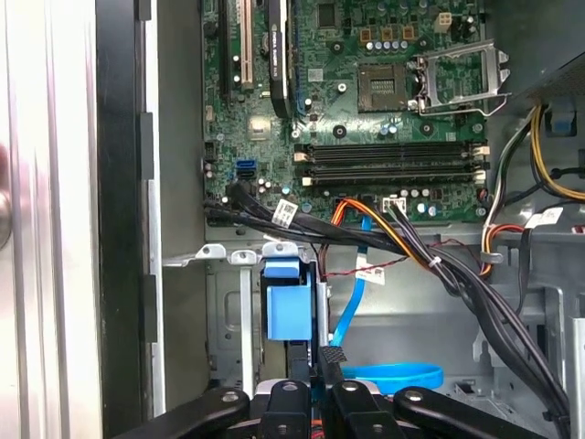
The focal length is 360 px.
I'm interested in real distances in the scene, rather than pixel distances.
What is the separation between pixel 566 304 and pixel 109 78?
281 millimetres

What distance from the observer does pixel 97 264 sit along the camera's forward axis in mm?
344

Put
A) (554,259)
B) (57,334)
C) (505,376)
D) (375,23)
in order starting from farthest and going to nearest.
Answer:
(57,334), (375,23), (505,376), (554,259)

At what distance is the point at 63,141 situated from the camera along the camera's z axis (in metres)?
0.349

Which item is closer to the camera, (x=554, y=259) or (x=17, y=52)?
(x=554, y=259)

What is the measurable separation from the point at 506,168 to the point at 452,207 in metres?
0.056

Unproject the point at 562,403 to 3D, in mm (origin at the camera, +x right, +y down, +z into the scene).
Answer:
(146, 97, 193)

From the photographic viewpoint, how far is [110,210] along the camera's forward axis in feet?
0.539

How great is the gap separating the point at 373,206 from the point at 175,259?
15.3 cm

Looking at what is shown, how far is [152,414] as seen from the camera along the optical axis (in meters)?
0.167

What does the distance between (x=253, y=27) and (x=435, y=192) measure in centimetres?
21.3

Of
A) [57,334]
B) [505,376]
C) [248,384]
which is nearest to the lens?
[248,384]

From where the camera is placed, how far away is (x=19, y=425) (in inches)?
13.69

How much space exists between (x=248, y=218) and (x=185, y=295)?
0.252 feet

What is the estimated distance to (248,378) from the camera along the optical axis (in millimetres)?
179

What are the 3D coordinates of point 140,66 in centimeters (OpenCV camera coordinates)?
(-7.0, -7.3, 16.8)

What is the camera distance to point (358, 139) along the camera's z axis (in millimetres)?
316

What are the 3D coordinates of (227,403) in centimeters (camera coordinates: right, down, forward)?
(-1.7, 5.0, 10.0)

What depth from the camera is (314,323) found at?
0.607ft

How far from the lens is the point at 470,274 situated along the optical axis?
24.9cm

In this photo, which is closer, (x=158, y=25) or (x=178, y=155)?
(x=158, y=25)

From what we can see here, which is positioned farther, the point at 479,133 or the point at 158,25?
the point at 479,133
